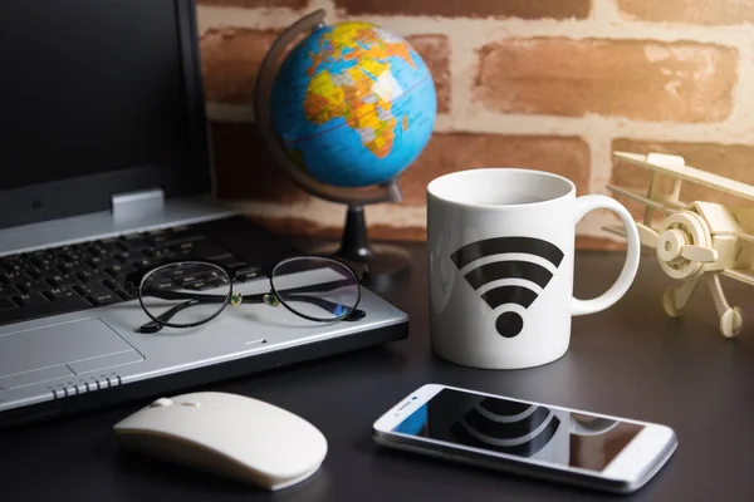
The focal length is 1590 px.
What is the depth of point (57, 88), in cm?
104.6
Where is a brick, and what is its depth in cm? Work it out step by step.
Position in the image: (607, 78)
Edge pixels: (476, 73), (735, 83)
Size in the image = sqrt((735 - 476)**2 + (83 - 73)**2) = 259 px
Physical size ~ 17.5 cm
Distance from the camera = focal length * physical size / size in the image = 1590 * 17.5 / 259 = 107.4 cm
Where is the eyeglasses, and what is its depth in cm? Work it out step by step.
Position in the image: (216, 291)
Edge pixels: (126, 286), (360, 286)
Size in the image = 360 - 126 = 234 px
Physical size ~ 13.9 cm
Distance from the camera = focal length * physical size / size in the image = 1590 * 13.9 / 234 = 94.4 cm
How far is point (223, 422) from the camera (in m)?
0.789
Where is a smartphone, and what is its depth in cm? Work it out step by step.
Position in the image: (527, 437)
Edge pixels: (381, 417), (667, 457)
Size in the image = sqrt((667 - 381)**2 + (457 - 417)**2) = 289 px
Physical size ~ 14.7 cm
Distance from the camera = focal length * physical size / size in the image = 1590 * 14.7 / 289 = 80.9 cm
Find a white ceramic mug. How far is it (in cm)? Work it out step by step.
Position in the image: (510, 266)
Edge pixels: (485, 367), (530, 171)
Size in the image = sqrt((530 - 485)**2 + (367 - 171)**2) = 201 px
Physical size ~ 11.2 cm
Distance from the camera = focal length * physical size / size in the image = 1590 * 11.2 / 201 = 88.6 cm
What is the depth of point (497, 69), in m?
1.086
